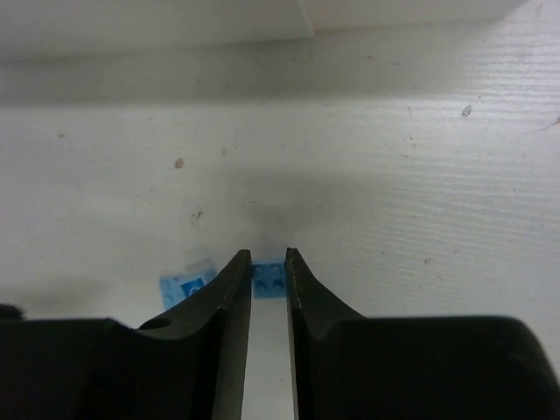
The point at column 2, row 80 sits 7.2in from the camera.
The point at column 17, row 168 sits 7.6in from the camera.
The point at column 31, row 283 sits 8.1in from the camera.
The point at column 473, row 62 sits 5.2in from the camera.
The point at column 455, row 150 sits 5.5in from the camera.
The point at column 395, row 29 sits 5.4in from the camera.
